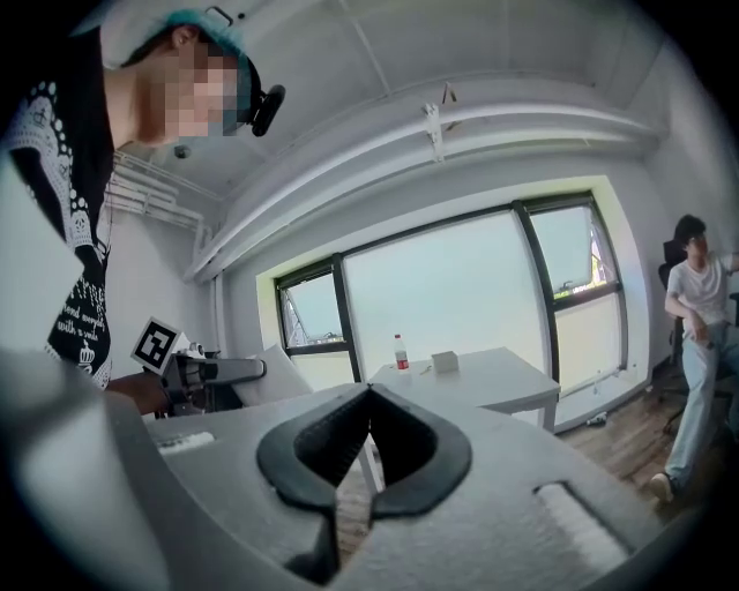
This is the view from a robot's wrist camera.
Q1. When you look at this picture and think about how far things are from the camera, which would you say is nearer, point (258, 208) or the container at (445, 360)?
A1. The container at (445, 360)

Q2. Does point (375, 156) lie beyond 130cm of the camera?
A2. No

